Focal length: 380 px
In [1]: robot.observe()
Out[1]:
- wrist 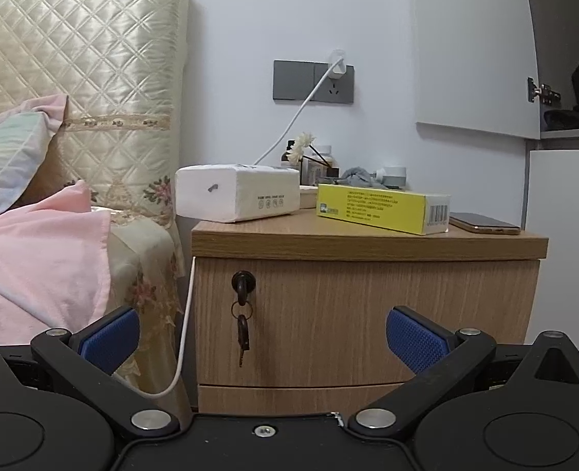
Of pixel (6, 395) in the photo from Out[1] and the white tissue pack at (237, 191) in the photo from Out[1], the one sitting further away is the white tissue pack at (237, 191) in the photo from Out[1].
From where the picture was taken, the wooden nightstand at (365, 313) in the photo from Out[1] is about 37.9cm away.
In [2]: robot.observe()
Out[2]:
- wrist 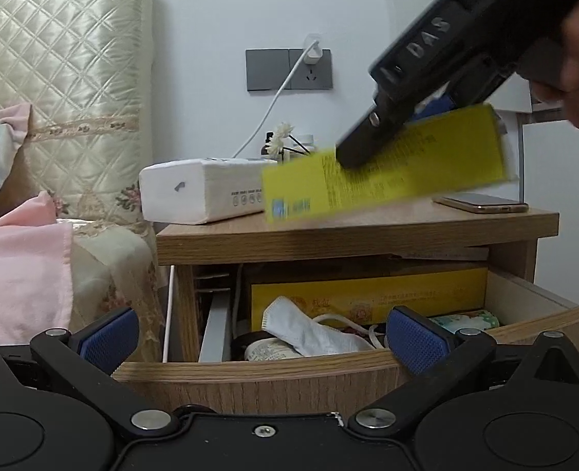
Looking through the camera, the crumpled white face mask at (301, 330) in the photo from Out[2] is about 31.6cm away.
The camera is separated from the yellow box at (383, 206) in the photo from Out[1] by 39.9cm.
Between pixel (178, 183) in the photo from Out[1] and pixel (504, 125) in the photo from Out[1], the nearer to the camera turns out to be pixel (178, 183) in the photo from Out[1].
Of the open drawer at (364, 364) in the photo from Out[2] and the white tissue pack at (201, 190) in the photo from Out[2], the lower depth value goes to the open drawer.
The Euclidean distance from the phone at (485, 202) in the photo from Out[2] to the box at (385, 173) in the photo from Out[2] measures 21.6cm.
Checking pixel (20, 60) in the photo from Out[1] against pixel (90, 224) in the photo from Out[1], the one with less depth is pixel (90, 224) in the photo from Out[1].
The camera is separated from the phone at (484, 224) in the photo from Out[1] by 41.0cm.
